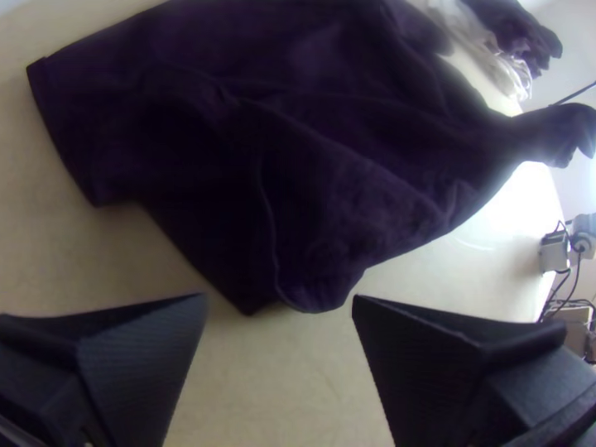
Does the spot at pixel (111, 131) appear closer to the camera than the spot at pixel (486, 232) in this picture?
yes
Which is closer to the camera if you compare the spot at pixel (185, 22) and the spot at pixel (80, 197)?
the spot at pixel (80, 197)
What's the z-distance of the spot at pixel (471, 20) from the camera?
approximately 15.8 inches
